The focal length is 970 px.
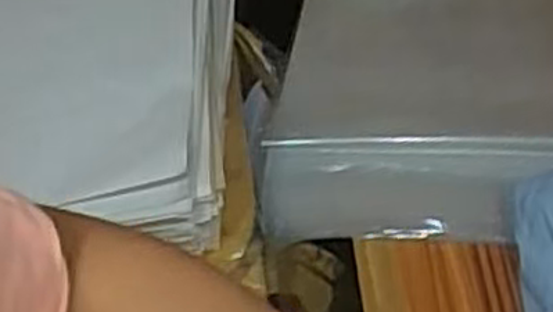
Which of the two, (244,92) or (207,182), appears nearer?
(207,182)

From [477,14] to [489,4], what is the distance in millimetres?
15

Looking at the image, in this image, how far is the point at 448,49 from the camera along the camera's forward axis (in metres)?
0.784

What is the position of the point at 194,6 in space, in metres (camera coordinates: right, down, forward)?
(-0.059, -0.109, 0.724)

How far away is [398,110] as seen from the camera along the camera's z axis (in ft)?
2.386

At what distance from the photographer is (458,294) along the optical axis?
2.127 ft

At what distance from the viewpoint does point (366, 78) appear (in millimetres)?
772

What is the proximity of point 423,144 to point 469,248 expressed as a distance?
9.3 centimetres

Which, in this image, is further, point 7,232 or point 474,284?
point 474,284

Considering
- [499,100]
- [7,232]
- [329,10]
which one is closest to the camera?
[7,232]

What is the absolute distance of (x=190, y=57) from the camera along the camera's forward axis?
2.278 feet

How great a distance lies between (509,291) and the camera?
0.635 m

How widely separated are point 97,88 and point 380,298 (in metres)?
0.260

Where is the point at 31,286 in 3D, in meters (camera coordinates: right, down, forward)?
(-0.077, 0.041, 0.317)

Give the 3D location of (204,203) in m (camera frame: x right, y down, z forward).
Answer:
(-0.045, 0.030, 0.624)

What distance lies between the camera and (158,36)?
2.359 ft

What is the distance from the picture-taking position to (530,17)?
79.4cm

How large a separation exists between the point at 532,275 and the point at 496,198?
4.06 inches

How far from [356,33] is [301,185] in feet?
0.515

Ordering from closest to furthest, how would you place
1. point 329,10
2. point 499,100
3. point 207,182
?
point 207,182, point 499,100, point 329,10

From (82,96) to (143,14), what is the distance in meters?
0.076

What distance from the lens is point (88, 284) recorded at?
0.338 m

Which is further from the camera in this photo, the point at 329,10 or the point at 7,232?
the point at 329,10
